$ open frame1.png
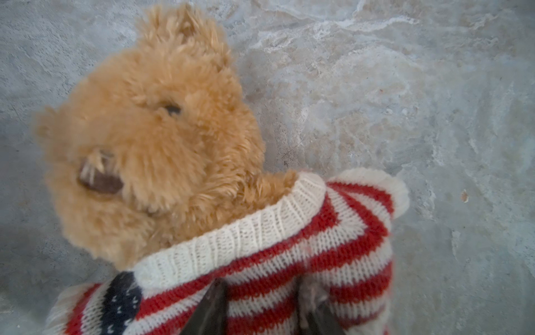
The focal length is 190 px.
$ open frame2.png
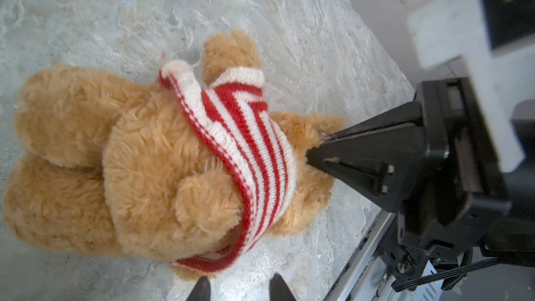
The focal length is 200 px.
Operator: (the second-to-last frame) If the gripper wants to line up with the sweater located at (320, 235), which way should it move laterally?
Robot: right
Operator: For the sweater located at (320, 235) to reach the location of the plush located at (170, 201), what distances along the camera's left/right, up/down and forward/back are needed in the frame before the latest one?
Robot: 6.5 cm left / 1.4 cm up / 0.0 cm forward
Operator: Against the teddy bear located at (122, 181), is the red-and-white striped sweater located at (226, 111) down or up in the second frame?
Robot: up
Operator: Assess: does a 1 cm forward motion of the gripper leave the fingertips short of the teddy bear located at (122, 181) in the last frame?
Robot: yes
